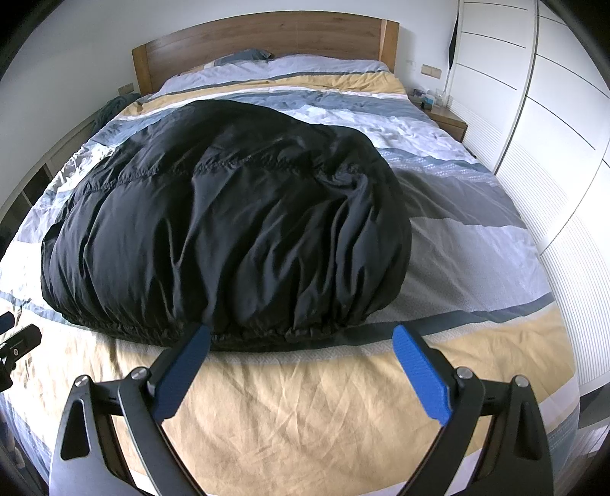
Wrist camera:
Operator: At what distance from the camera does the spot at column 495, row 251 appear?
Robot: around 32.8 cm
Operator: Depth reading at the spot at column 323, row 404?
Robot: around 20.7 cm
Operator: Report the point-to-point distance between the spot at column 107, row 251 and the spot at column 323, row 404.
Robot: around 26.5 cm
